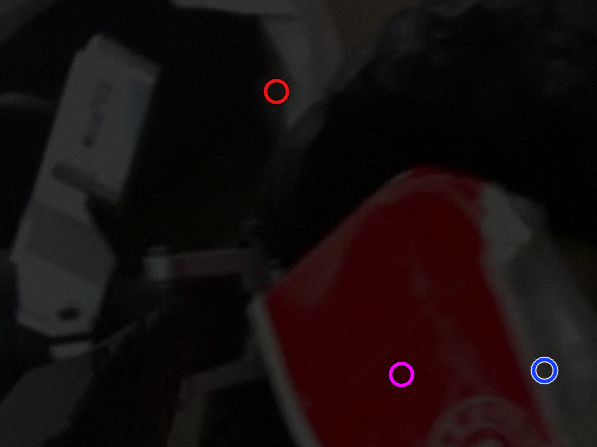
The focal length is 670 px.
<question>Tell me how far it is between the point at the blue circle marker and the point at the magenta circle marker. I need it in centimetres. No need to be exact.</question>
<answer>5 cm</answer>
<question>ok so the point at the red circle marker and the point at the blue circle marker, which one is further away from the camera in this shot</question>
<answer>the point at the red circle marker</answer>
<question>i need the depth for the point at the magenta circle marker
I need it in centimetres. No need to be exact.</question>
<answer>21 cm</answer>
